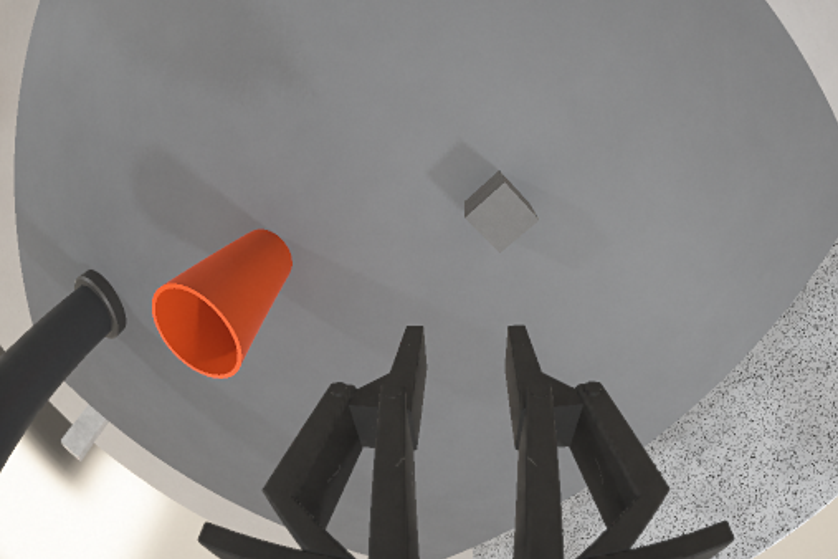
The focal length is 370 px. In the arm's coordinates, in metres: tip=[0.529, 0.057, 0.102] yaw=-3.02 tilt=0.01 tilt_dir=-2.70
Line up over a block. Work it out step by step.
Block: at (499, 212)
Spot straight below the gripper: (463, 211)
Gap right in the image ≈ 0.023 m
Gap up in the image ≈ 0.010 m
Image right, in the arm's axes = (cos(yaw), sin(yaw)) = (cos(-3.02), sin(-3.02)) = (-0.993, -0.121)
Image up, in the arm's axes = (-sin(yaw), cos(yaw)) = (0.121, -0.993)
Move = gap right × image right + gap up × image up = 0.023 × (-0.993, -0.121) + 0.010 × (0.121, -0.993) = (-0.022, -0.013) m
New position = tip + move = (0.529, 0.057) + (-0.022, -0.013) = (0.507, 0.044) m
Distance to move = √((-0.022)² + (-0.013)²) = 0.026 m
Lined up before moving (within 0.02 m)? 0.026 ≥ 0.02, so no
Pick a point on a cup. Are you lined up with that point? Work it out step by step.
Cup: at (232, 293)
Spot straight below the gripper: (463, 211)
Gap right in the image ≈ -0.136 m
Gap up in the image ≈ -0.017 m
Image right, in the arm's axes = (cos(yaw), sin(yaw)) = (cos(-3.02), sin(-3.02)) = (-0.993, -0.121)
Image up, in the arm's axes = (-sin(yaw), cos(yaw)) = (0.121, -0.993)
Move = gap right × image right + gap up × image up = -0.136 × (-0.993, -0.121) + (-0.017) × (0.121, -0.993) = (0.133, 0.033) m
New position = tip + move = (0.529, 0.057) + (0.133, 0.033) = (0.662, 0.090) m
Distance to move = √(0.133² + 0.033²) = 0.137 m
Lined up (within 0.02 m)? 0.137 ≥ 0.02, so no
